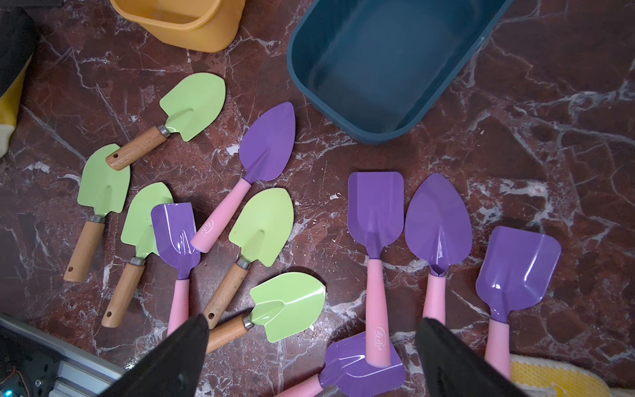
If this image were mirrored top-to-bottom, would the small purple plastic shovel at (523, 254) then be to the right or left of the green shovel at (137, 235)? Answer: right
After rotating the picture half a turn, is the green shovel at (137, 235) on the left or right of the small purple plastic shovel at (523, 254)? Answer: right
